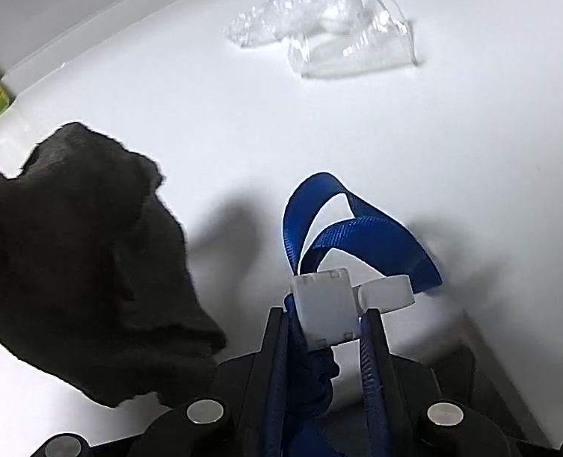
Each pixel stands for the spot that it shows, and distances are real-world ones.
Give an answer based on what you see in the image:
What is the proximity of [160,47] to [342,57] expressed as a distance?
0.814 ft

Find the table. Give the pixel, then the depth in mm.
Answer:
(544, 69), 283 mm

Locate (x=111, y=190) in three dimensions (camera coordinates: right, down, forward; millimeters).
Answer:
(-68, -15, 174)

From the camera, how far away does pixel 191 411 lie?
0.079 m

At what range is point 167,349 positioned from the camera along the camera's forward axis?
182 millimetres

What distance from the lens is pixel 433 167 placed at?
0.862ft

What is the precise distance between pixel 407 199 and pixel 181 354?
0.496ft

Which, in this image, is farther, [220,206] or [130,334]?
[220,206]

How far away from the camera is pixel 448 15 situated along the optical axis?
0.362 meters

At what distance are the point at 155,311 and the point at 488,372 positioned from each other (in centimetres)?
14.6

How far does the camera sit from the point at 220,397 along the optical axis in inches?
3.49

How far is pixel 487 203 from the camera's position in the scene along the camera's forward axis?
0.235 m

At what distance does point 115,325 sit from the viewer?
0.171m

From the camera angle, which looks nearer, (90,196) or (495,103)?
(90,196)

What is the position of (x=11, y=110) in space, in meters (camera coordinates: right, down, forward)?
(-0.398, -0.169, 0.574)

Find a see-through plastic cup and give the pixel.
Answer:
[358, 47]

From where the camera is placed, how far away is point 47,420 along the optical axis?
9.51 inches

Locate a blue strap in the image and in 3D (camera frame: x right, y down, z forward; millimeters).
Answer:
(358, 241), at (23, 4, 135)

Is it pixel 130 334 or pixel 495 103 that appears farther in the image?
pixel 495 103

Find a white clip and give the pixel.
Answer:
(320,304)

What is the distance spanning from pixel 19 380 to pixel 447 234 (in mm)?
289
